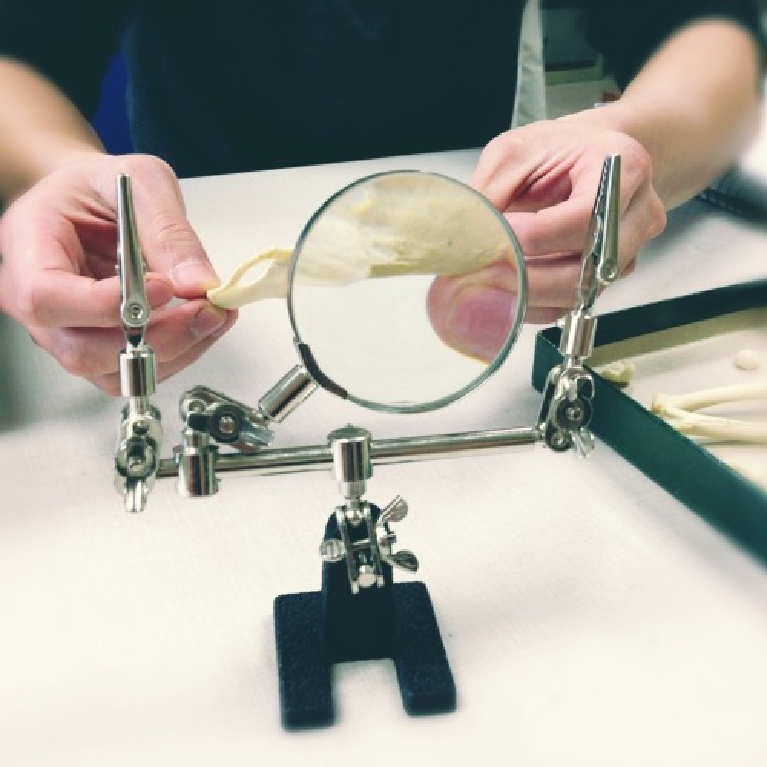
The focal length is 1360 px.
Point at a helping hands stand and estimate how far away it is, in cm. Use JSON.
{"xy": [350, 454], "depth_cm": 36.7}
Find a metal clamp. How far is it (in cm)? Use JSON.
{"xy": [134, 368], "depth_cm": 35.4}
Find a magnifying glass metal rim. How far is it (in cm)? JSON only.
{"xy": [456, 393], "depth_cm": 35.6}
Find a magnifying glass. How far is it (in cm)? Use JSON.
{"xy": [393, 287], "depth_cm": 35.3}
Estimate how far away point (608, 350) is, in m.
0.549
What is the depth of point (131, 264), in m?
0.345
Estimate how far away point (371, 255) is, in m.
0.348
